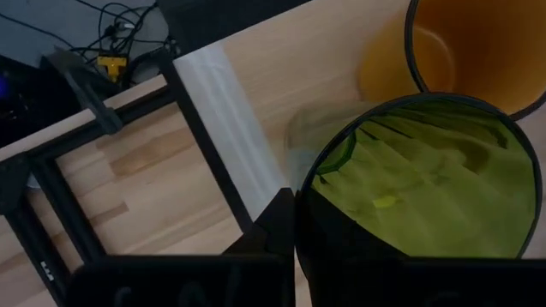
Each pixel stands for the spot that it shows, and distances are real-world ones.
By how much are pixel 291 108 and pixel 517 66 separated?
169 millimetres

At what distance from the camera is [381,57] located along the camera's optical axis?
0.824ft

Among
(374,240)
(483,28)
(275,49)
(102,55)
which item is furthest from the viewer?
(102,55)

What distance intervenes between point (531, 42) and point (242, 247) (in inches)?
9.21

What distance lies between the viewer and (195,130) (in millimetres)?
221

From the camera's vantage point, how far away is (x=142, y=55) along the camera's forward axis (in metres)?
1.222

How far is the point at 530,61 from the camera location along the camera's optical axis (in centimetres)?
18.2

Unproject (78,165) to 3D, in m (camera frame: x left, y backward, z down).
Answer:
(0.267, -0.379, 0.017)

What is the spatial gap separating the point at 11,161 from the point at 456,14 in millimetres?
512

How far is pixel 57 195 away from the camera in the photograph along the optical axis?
36.8 cm

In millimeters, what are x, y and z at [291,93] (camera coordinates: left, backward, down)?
(-18, -262, -56)

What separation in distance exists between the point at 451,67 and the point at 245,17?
2.043ft

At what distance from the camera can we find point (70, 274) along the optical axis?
0.385m

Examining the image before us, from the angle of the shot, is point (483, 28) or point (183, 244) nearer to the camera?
point (483, 28)

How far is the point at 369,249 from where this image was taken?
0.200 feet

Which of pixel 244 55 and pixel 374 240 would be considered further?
pixel 244 55

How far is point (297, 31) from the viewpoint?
260 mm

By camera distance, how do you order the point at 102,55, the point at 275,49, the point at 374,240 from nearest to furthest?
the point at 374,240 → the point at 275,49 → the point at 102,55

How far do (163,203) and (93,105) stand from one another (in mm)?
157

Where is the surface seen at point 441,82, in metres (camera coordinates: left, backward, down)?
(-0.150, -0.245, -0.063)

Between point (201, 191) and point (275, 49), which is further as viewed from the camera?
point (201, 191)

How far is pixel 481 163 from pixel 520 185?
17 millimetres

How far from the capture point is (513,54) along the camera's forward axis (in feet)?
0.621
